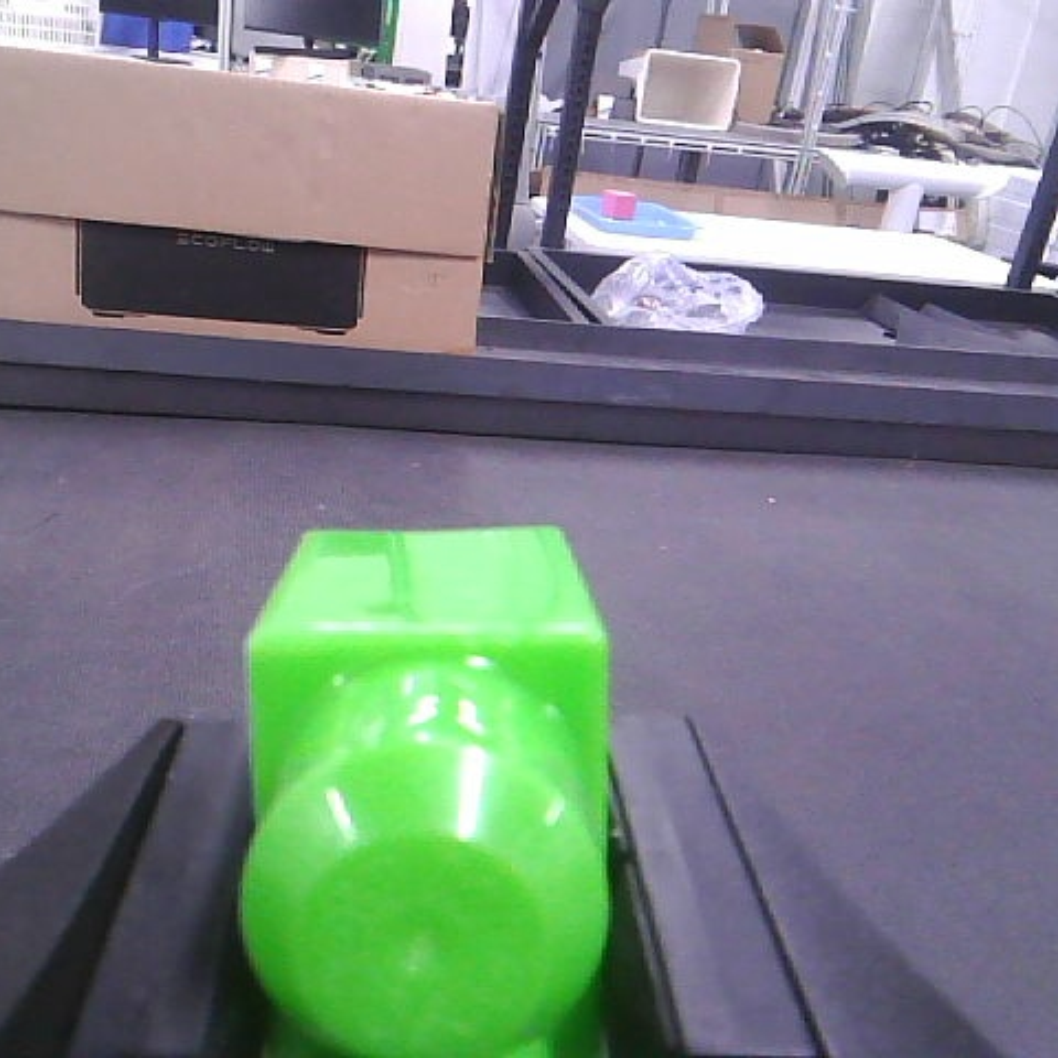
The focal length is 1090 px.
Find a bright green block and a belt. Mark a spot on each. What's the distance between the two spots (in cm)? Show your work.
Bright green block: at (424, 664), depth ≈ 8.9 cm
Belt: at (882, 620), depth ≈ 76.7 cm
Gap across the image ≈ 33.7 cm
Depth gap = 76.7 − 8.9 = 67.8 cm
Straight-line distance = √(gap across the image² + depth gap²) = √(33.7² + 67.8²) = 75.7 cm
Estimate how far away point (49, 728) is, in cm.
55.6
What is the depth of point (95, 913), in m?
0.082
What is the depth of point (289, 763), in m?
0.086
